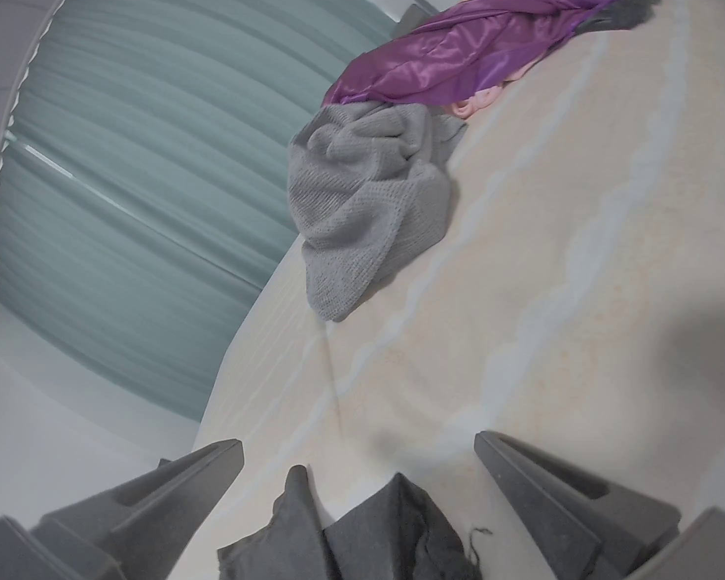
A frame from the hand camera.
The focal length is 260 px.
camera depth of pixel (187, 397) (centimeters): 190.0
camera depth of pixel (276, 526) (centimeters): 11.6
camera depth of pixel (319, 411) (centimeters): 16.7
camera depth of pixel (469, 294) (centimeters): 11.6
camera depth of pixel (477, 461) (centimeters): 6.9
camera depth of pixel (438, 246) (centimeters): 15.8
